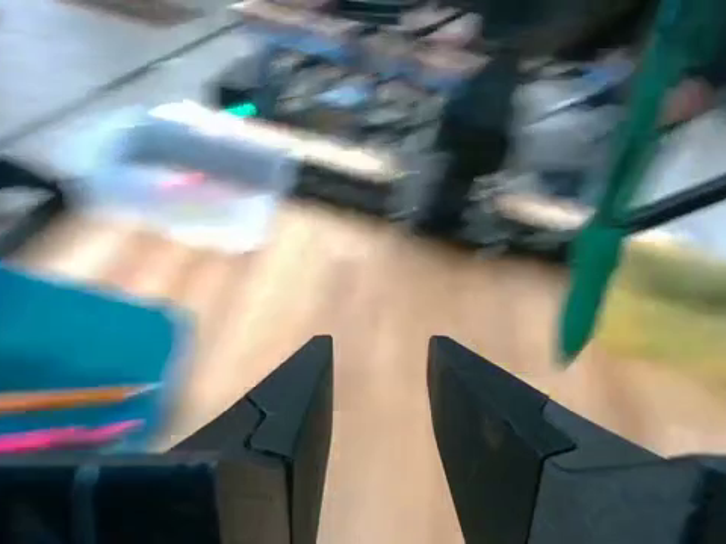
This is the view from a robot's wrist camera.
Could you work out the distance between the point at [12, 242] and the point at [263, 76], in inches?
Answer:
roughly 51.8 in
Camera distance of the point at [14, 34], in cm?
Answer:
It's 300.6 cm away.
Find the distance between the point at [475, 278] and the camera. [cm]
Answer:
I'd estimate 51.9 cm.
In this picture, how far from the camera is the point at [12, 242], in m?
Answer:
Depth: 0.392 m.
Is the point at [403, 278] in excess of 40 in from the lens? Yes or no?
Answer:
No.
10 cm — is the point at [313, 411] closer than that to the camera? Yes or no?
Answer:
Yes.
